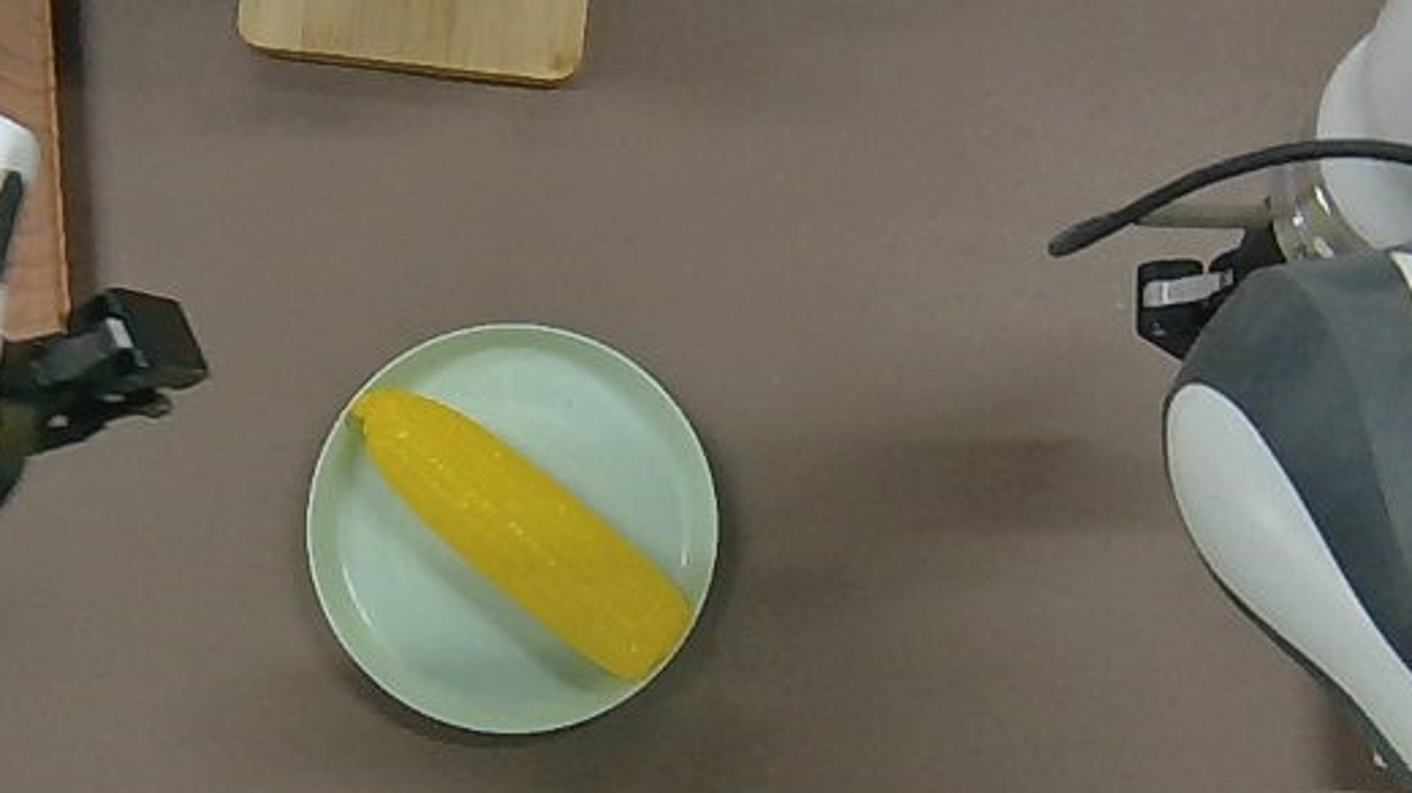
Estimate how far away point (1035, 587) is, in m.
0.846
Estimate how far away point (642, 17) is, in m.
0.876
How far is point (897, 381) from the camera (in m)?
0.854
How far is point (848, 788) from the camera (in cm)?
84.2
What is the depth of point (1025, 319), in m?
0.861
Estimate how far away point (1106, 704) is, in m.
0.844
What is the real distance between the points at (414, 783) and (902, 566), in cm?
24.5
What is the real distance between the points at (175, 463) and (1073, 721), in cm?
42.9
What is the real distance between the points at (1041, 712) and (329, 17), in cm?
45.9
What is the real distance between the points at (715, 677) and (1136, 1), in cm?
37.8
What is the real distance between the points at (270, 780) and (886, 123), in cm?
42.0
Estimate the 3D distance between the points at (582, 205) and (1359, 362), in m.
0.499
